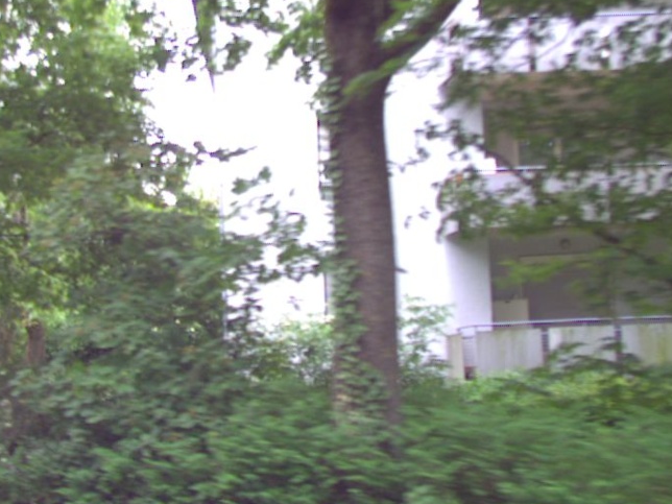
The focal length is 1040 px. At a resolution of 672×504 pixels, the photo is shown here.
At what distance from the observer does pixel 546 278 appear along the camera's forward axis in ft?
23.6

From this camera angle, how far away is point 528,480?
6.06 m

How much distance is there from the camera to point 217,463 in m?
6.99

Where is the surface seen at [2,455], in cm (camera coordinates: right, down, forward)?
(-259, 152, 773)

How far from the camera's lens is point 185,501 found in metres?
6.47

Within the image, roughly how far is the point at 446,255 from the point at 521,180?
1233 centimetres

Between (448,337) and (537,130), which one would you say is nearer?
(537,130)

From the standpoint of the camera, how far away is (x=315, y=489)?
20.5ft

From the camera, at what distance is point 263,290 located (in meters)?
7.92

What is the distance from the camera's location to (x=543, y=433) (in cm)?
592

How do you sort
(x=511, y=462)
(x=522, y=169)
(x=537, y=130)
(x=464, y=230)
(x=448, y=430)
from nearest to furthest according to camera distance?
(x=511, y=462), (x=448, y=430), (x=537, y=130), (x=522, y=169), (x=464, y=230)

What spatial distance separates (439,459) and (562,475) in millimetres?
655

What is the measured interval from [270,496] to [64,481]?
1846 mm

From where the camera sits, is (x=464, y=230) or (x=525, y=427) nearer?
(x=525, y=427)

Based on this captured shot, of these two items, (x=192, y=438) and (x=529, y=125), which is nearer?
(x=192, y=438)

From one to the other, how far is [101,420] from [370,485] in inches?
83.4

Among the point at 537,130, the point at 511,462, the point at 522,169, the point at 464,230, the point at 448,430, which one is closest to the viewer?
the point at 511,462

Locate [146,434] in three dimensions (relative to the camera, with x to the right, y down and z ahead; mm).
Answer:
(-1256, 1180, 6792)

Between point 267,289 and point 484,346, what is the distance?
1245cm

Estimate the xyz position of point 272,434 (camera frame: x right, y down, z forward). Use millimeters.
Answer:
(-395, 1112, 6498)

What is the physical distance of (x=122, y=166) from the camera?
8.42 meters

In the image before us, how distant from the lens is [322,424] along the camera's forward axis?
21.4 feet

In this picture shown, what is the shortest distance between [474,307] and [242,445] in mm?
14250
